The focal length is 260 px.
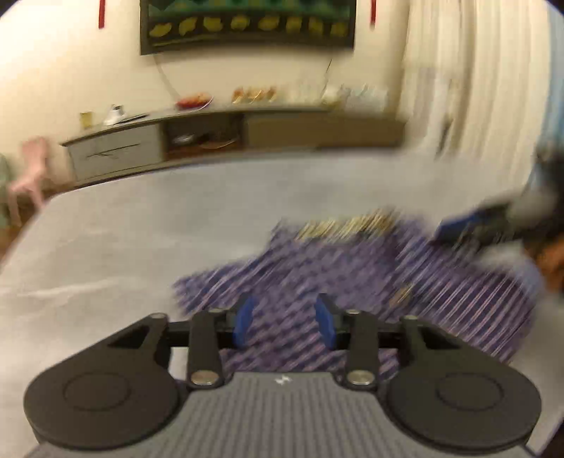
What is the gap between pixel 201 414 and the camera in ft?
0.160

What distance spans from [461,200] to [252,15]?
4.813ft

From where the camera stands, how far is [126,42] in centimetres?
106.0

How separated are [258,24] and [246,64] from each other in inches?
11.30

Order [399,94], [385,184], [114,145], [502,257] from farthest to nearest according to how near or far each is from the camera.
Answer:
[399,94] → [114,145] → [385,184] → [502,257]

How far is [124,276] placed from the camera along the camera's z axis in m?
0.293

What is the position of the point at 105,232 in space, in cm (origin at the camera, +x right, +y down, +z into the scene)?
(-28.8, -1.5, 36.6)

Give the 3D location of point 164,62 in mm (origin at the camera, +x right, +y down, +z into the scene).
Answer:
(-714, -1094, 1218)

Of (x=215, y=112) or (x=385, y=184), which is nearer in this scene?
(x=385, y=184)

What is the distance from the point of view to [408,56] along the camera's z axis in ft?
4.440

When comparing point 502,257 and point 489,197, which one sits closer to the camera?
point 502,257

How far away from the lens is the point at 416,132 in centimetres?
159.6

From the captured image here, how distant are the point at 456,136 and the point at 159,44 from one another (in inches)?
81.38

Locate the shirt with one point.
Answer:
(353, 278)

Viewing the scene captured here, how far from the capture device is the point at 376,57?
149.2 centimetres

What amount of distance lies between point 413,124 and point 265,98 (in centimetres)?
105.2

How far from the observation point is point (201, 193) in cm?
46.5

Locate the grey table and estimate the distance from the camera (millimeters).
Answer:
[123, 247], 339 millimeters

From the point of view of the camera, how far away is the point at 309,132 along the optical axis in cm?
146.1
